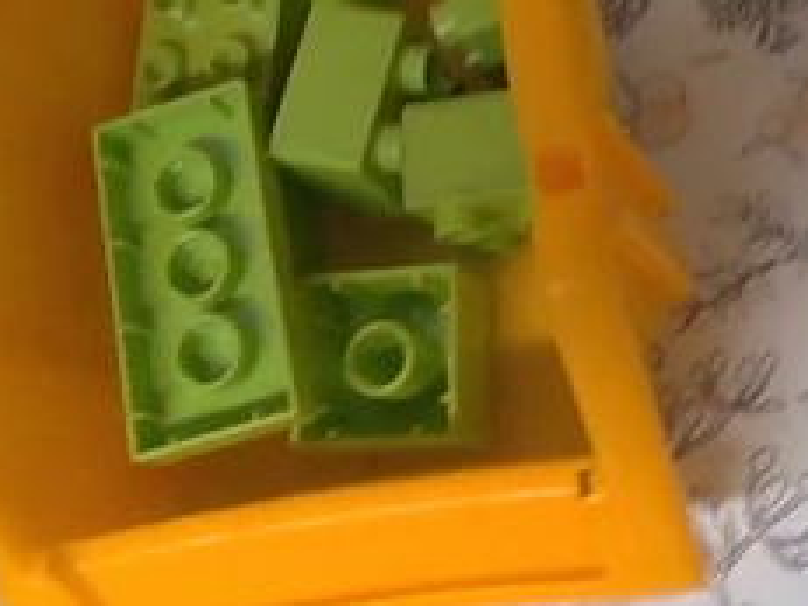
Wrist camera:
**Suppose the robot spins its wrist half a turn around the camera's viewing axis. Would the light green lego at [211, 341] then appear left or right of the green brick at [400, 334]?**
right

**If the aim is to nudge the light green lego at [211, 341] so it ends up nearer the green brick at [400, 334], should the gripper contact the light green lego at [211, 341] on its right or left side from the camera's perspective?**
left

